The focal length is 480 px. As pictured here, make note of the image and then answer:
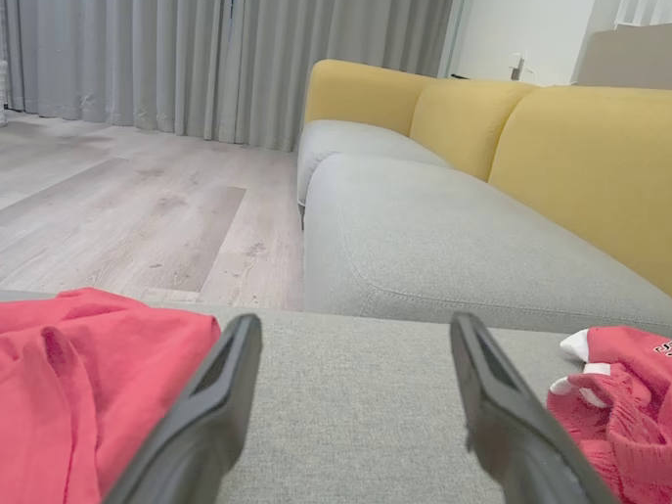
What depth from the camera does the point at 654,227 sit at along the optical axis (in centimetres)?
86.9

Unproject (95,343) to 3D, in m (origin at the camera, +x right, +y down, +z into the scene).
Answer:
(-0.111, 0.043, 0.221)

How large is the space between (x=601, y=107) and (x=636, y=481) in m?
1.13

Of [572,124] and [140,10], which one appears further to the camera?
[140,10]

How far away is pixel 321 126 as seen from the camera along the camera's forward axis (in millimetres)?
2364

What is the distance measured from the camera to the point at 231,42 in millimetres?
3370

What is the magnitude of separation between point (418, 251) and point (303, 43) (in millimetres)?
3078

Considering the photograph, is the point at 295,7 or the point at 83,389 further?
the point at 295,7

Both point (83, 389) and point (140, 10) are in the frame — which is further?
point (140, 10)

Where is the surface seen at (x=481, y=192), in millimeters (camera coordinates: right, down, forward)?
(364, -147, 1194)

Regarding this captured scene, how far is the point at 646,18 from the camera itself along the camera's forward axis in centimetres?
166.5

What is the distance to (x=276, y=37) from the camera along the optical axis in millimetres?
3386

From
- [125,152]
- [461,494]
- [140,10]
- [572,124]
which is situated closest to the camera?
[461,494]

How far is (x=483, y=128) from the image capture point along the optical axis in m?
1.71

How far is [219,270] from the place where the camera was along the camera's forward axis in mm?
1386

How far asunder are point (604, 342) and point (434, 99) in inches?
86.21

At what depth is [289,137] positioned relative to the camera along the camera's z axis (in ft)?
11.75

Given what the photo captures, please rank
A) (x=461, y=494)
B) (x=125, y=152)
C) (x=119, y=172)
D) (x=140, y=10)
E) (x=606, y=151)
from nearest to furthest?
(x=461, y=494)
(x=606, y=151)
(x=119, y=172)
(x=125, y=152)
(x=140, y=10)

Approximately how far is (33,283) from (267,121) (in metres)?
2.61

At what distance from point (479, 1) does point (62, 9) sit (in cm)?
262.4

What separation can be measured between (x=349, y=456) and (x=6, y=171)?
2240 millimetres

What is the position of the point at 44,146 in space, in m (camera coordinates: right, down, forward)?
(-1.478, -0.534, 2.502)

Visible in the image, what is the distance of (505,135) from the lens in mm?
1592
